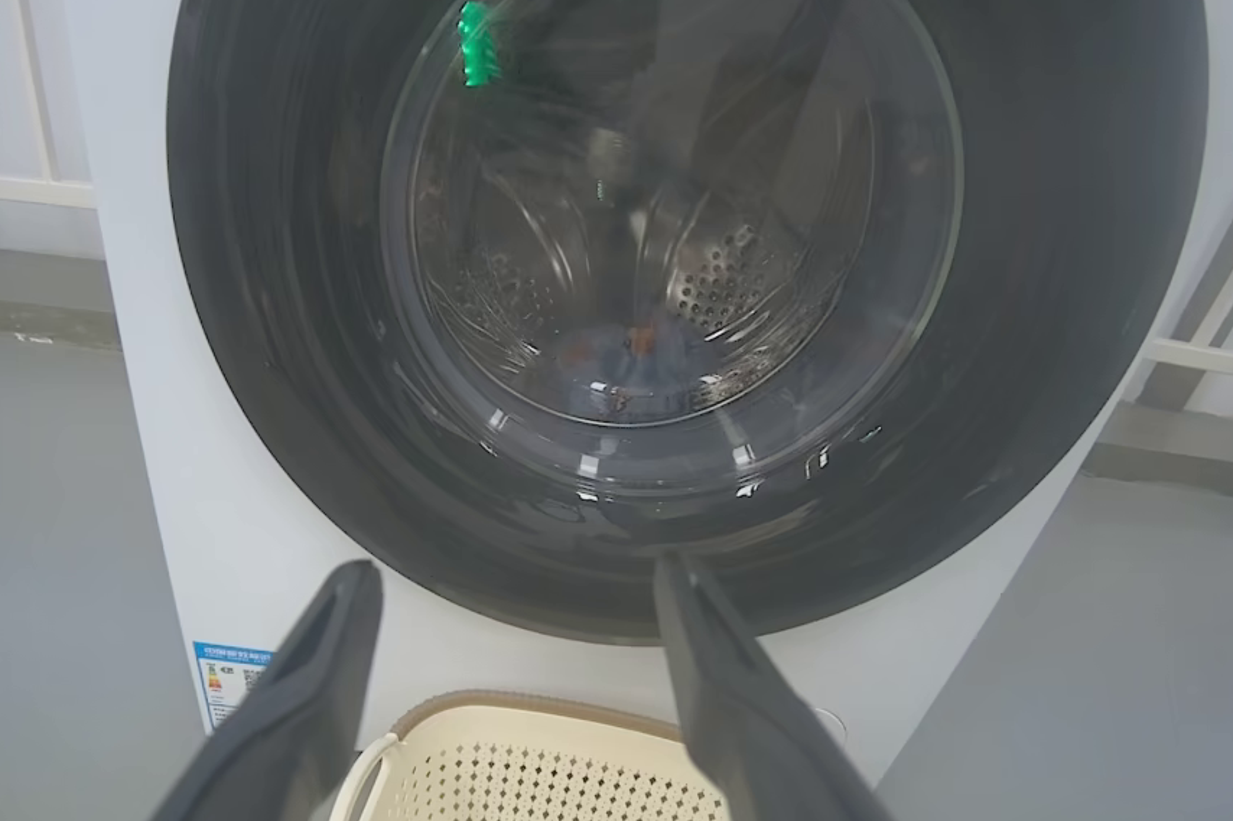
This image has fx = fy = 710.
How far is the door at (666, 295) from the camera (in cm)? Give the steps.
Physical size: about 46.1 cm
Opposite edges: (192, 295), (1160, 295)
Size in the image = 1160 - 192 = 968 px
Depth = focal length * physical size / size in the image = 710 * 46.1 / 968 = 33.8 cm
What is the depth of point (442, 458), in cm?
41.0
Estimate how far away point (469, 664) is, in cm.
51.8
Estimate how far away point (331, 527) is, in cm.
45.9
